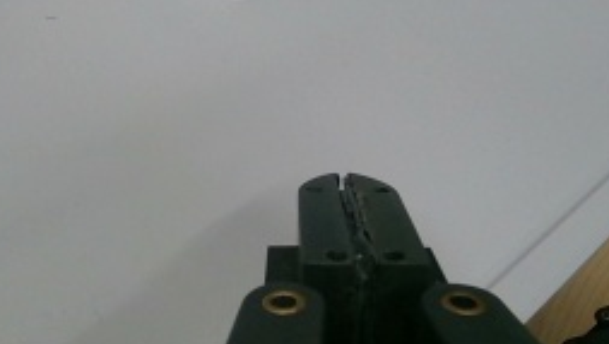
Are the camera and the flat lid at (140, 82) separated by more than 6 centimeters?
Yes.

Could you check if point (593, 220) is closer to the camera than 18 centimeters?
Yes.

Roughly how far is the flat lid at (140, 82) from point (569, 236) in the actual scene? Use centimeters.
About 11.4 centimeters.

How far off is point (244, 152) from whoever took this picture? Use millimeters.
About 129 millimeters.

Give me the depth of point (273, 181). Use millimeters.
About 125 millimeters.

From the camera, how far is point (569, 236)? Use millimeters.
About 122 millimeters.

